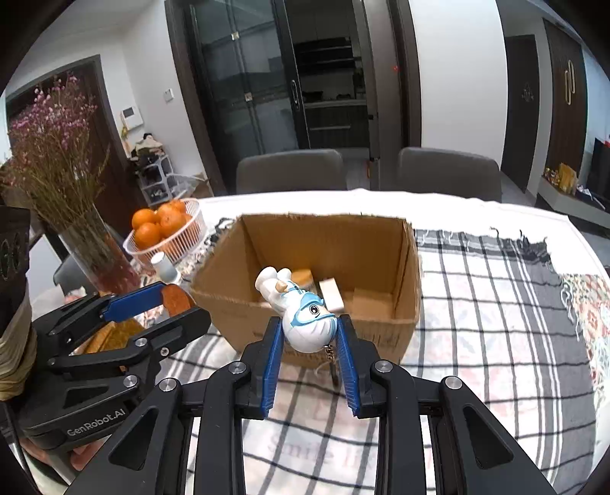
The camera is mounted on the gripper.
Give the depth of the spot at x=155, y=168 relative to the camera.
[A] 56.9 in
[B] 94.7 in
A
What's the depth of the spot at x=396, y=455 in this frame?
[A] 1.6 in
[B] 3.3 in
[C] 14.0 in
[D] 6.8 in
A
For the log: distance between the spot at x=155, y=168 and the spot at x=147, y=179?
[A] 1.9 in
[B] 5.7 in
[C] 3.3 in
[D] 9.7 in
B
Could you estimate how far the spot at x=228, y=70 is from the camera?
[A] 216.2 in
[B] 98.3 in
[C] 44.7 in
C
